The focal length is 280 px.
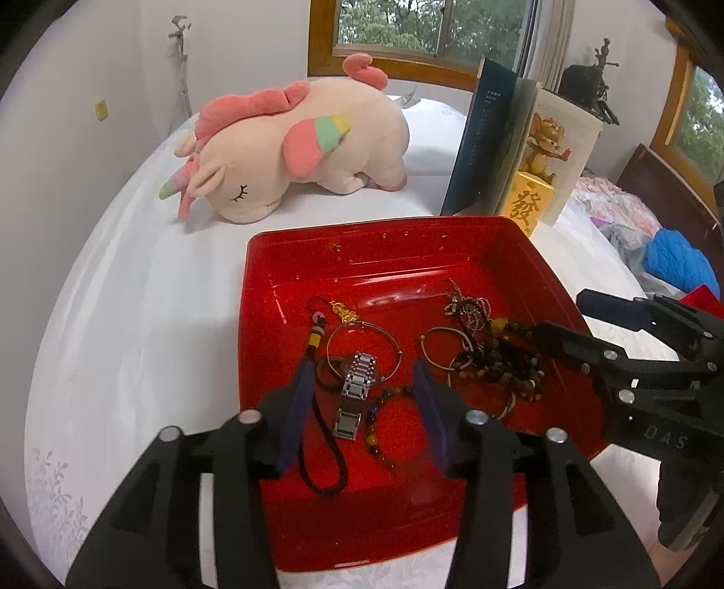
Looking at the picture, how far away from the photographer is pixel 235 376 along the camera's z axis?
0.20m

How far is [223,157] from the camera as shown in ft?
0.73

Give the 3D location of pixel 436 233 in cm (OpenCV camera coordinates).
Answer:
(6.9, -6.1, 25.0)

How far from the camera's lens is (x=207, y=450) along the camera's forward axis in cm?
6.5

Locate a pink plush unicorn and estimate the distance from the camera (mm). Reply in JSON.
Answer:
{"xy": [294, 150], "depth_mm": 241}

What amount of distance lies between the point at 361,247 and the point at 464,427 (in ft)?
0.64

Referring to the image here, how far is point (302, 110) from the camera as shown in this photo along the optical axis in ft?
0.82

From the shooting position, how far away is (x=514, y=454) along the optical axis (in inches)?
2.40

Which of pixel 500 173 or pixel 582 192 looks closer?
pixel 500 173

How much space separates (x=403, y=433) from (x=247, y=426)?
144 millimetres

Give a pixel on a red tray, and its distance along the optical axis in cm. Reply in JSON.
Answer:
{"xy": [376, 227], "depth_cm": 23.0}

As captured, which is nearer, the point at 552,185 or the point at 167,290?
the point at 167,290

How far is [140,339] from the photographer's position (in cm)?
21.0

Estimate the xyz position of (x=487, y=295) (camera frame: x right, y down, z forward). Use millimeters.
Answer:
(129, -3, 270)

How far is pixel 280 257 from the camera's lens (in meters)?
0.23

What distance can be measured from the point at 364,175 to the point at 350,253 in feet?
0.55

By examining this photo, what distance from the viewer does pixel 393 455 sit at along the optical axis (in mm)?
174

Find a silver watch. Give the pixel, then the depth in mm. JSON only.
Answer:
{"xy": [355, 394], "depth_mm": 173}

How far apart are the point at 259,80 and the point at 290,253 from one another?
159.7 centimetres

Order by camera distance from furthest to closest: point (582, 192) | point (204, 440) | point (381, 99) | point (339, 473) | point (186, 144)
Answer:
1. point (582, 192)
2. point (381, 99)
3. point (186, 144)
4. point (339, 473)
5. point (204, 440)
